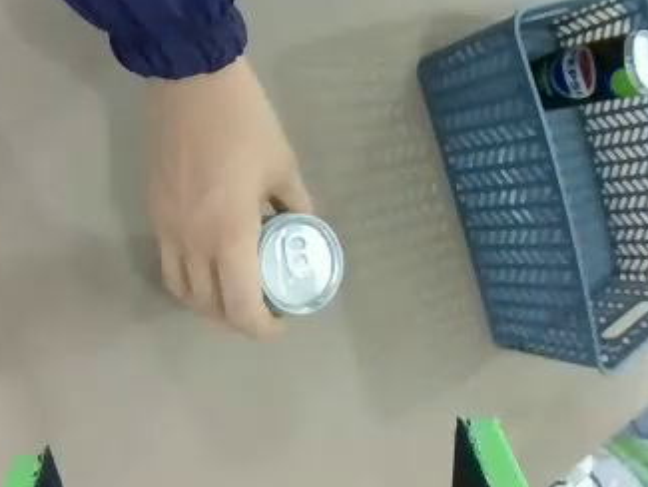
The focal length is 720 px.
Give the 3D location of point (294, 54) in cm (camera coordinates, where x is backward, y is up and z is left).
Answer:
(-50.2, 13.3, 1.9)

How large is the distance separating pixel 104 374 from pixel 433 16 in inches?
14.31

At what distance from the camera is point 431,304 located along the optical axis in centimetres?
54.6

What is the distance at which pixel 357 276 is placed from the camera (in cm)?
52.0

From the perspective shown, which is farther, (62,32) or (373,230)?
(373,230)

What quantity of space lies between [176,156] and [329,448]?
24.7 cm

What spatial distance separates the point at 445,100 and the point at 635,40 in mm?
167

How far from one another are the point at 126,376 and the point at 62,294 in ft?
0.22

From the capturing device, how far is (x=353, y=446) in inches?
20.39

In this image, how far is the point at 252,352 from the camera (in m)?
0.49

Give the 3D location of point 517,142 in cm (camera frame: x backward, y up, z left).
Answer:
(-48.3, 6.8, -13.3)

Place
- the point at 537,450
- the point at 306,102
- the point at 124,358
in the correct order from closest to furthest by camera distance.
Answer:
the point at 124,358
the point at 306,102
the point at 537,450

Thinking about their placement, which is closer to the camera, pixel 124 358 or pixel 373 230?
pixel 124 358

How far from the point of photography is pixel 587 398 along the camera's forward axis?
61.7 centimetres

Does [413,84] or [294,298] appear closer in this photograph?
[294,298]

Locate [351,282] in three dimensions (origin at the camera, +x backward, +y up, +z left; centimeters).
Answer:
(-51.7, -2.8, -2.0)

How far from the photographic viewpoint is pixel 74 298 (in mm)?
437

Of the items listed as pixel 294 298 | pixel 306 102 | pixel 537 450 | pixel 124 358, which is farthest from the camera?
pixel 537 450

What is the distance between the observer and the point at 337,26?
51.6 centimetres

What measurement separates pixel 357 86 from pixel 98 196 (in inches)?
8.03

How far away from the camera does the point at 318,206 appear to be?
0.51 meters

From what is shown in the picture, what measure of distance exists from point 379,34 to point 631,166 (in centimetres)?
26.6

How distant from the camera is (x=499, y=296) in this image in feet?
1.80
